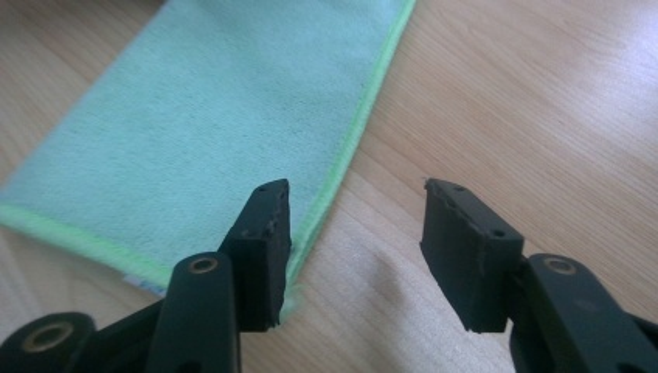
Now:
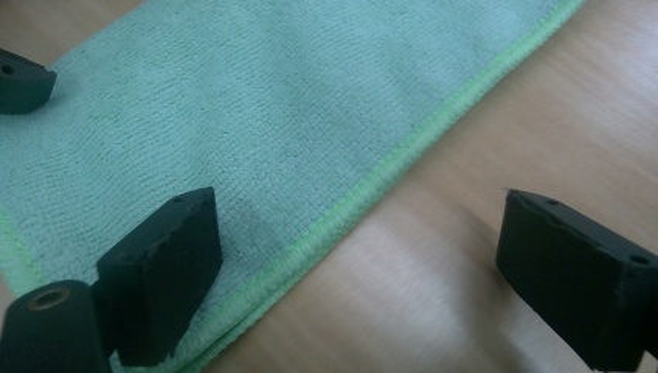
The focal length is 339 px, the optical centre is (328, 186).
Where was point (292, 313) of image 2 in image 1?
hidden
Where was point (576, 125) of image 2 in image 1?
[461, 88]
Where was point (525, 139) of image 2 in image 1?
[426, 96]
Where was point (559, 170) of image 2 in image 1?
[446, 115]
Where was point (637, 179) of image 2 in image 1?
[495, 122]
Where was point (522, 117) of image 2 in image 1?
[425, 82]
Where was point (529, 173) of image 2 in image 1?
[426, 116]
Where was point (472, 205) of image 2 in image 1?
[386, 135]
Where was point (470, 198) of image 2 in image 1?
[385, 130]
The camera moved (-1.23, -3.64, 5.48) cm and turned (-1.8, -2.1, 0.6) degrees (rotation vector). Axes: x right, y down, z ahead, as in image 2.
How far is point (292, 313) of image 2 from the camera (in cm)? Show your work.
Match in image 1: hidden, so can't triangulate
Depth by eye ≈ 9.5 cm
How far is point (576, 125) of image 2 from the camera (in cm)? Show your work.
Match in image 1: (461, 88)
Lens distortion: small
With the camera's turn undone = (461, 88) rotated by (1.8, 2.1, -0.6) degrees = (476, 73)
Shift in x = 476 − 576 = -100 px
Pixels from centre = 476 − 328 = 148 px
Depth = (focal length × move right − pixels from centre × move ahead) / shift = (339 × (-1.23) − 148 × 5.48) / (-100) = (-416.97 − 811.04) / (-100) = -1228.01 / (-100) = 12.3 cm
